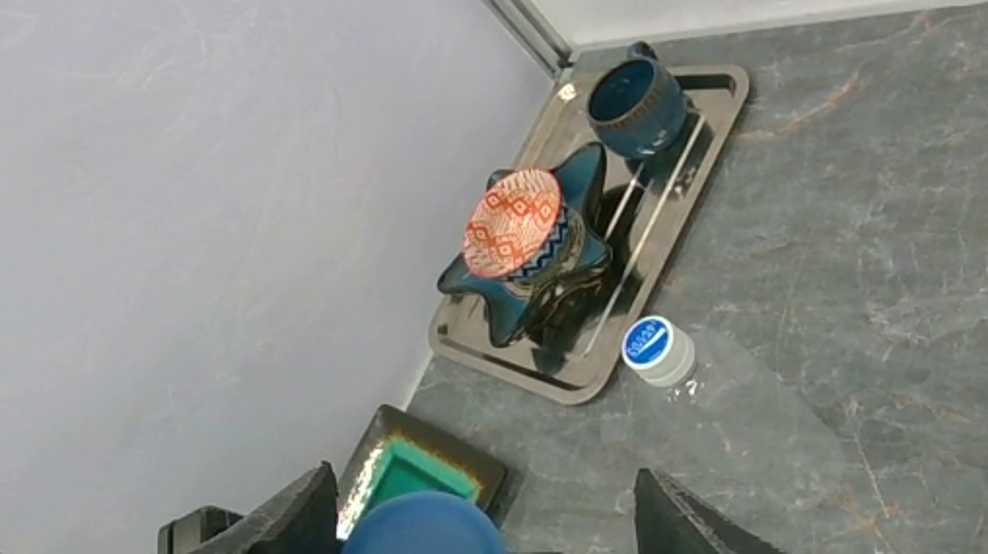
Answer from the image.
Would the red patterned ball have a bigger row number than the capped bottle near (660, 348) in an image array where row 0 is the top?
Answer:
no
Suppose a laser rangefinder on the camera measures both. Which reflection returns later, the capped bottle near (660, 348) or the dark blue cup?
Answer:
the dark blue cup
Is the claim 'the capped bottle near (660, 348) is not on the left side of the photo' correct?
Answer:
yes
